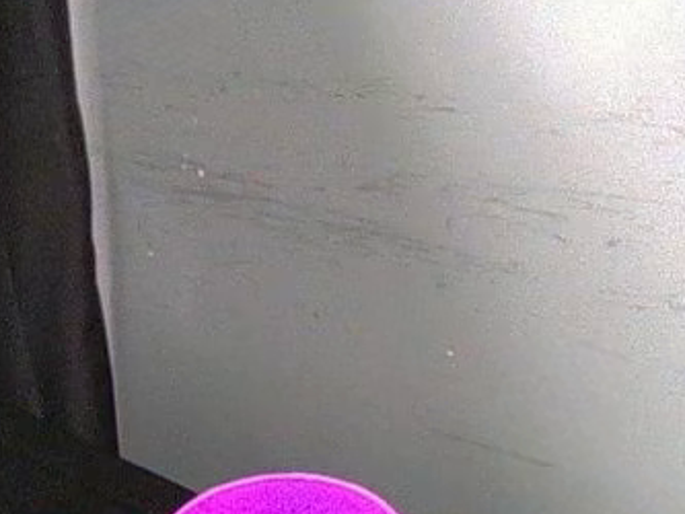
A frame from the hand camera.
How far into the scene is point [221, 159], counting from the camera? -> Around 895mm
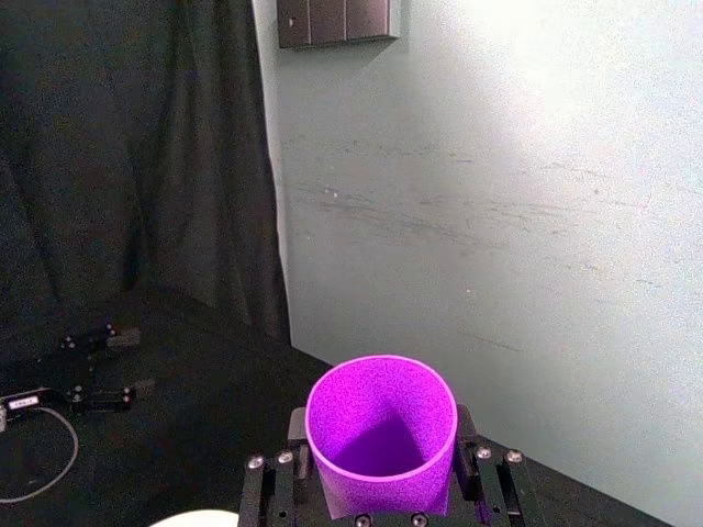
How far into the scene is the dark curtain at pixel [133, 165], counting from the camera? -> Around 845mm
